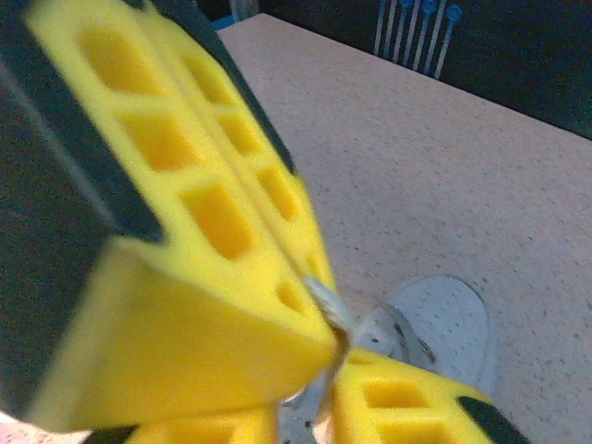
Prompt: Could you estimate how far the spot at pixel (572,26) is from the camera?
[1] 373 millimetres
[2] 1720 millimetres
[3] 3692 millimetres
[4] 801 millimetres
Response: 1

Prompt: The spot at pixel (268,53) — depth?
[1] 590 millimetres
[2] 1179 millimetres
Response: 1

Prompt: Say the depth of the spot at pixel (467,421).
[1] 56 millimetres
[2] 369 millimetres
[3] 106 millimetres
[4] 197 millimetres
Response: 1

Prompt: Am I right that the spot at pixel (252,339) is closer to the camera than the spot at pixel (531,41), or not?
[1] No
[2] Yes
Response: 2

Prompt: Which is closer: the spot at pixel (457,101), the spot at pixel (536,262)?
[1] the spot at pixel (457,101)
[2] the spot at pixel (536,262)
Response: 2

